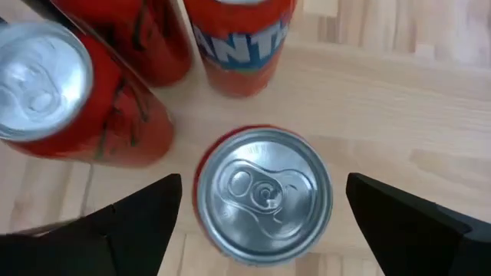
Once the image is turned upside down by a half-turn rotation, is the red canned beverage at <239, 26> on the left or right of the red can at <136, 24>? Left.
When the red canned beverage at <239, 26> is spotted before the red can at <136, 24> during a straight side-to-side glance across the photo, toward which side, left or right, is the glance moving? Left.
